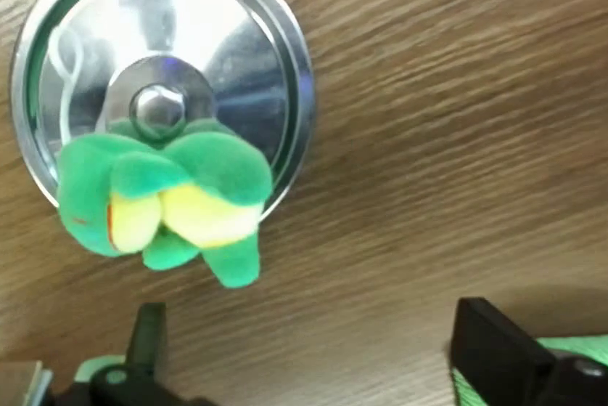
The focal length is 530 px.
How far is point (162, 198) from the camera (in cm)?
14.0
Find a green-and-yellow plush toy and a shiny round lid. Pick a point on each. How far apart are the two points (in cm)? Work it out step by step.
Green-and-yellow plush toy: pixel (195, 206), depth ≈ 13.8 cm
Shiny round lid: pixel (252, 84), depth ≈ 16.4 cm
Difference in the image plane ≈ 4.4 cm
Depth difference = 16.4 - 13.8 = 2.6 cm
Total distance = √(difference in the image plane² + depth difference²) = √(4.4² + 2.6²) = 5.1 cm
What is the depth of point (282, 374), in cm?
20.2
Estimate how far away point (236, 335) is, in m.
0.197
